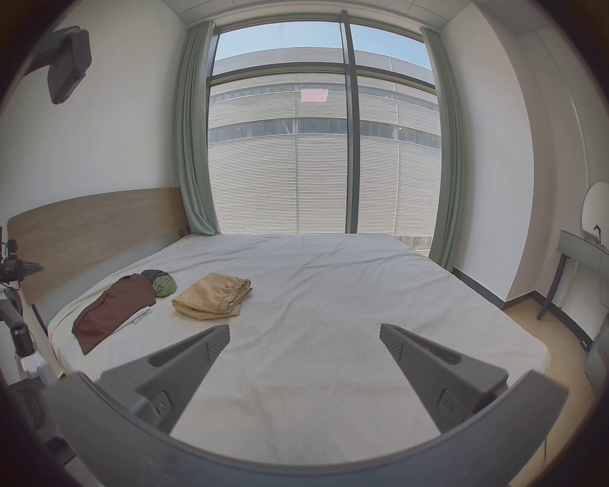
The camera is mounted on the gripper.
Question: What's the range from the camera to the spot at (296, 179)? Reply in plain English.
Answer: The spot at (296, 179) sits about 148 centimetres away.

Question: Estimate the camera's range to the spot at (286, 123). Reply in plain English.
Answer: It's about 132 centimetres away.

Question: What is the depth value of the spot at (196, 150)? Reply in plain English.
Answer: Looks like 119 centimetres.

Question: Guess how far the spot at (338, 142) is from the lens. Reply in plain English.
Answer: 138 centimetres or so.

